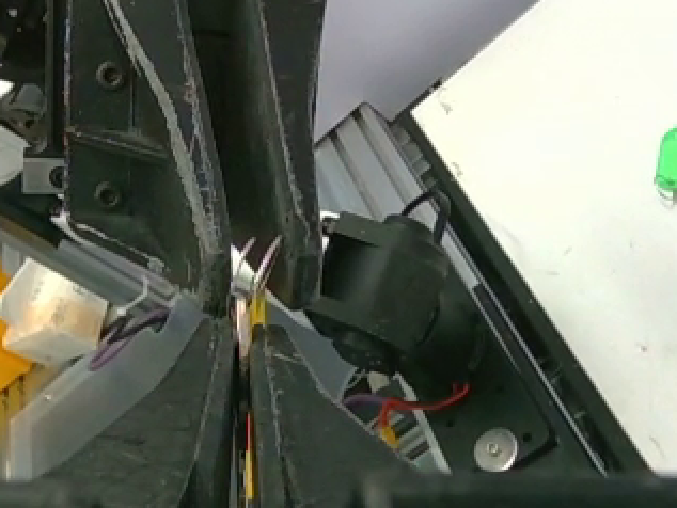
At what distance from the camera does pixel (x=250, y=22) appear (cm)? Approximately 18.6 centimetres.
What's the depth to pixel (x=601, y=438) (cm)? Approximately 52.0 centimetres.
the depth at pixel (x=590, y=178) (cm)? Approximately 60.6 centimetres.
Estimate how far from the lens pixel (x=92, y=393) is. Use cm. Approximately 85.1 centimetres.
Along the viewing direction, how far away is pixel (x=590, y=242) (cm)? Approximately 58.2 centimetres.
